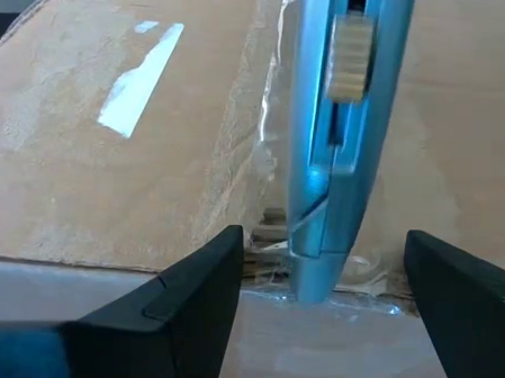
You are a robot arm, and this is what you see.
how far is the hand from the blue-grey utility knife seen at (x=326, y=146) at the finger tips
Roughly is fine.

4 cm in a straight line.

